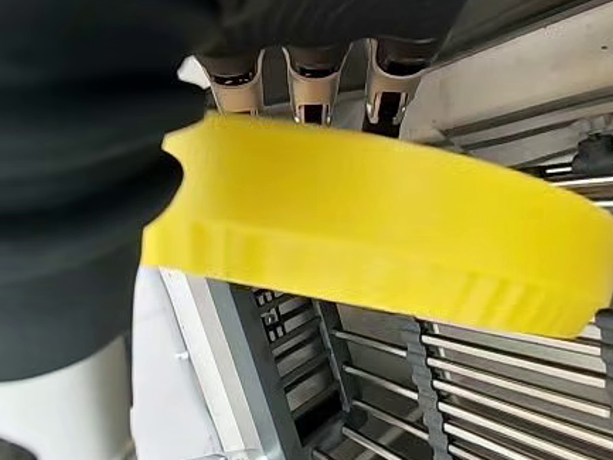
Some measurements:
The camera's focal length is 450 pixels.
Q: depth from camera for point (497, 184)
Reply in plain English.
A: Maybe 12.1 cm.
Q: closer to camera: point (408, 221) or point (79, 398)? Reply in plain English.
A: Point (79, 398) sits closer.
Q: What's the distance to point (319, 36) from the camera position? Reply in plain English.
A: I'd say 9.5 cm.
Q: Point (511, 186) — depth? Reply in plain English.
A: The depth is 12.2 cm.
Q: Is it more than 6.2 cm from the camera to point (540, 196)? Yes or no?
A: Yes
